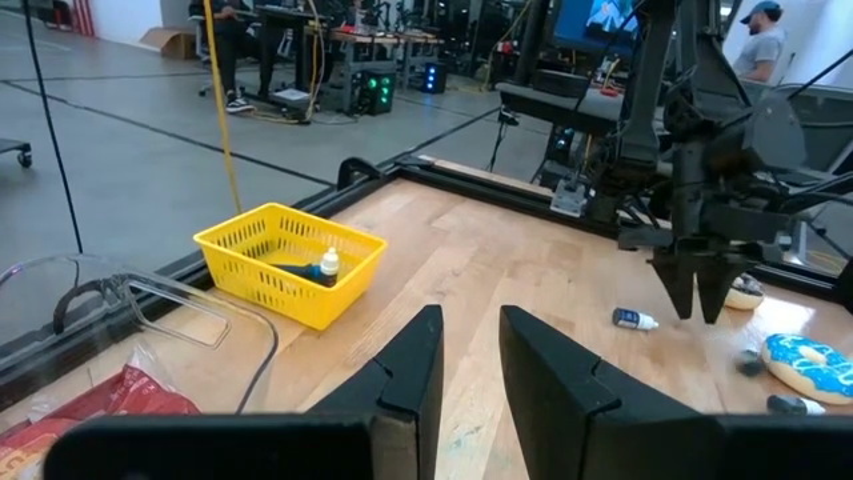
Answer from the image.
fingertips to the white cap at x=329, y=264:
34 centimetres
left/right shift for the yellow basket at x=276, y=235:
left 19 centimetres
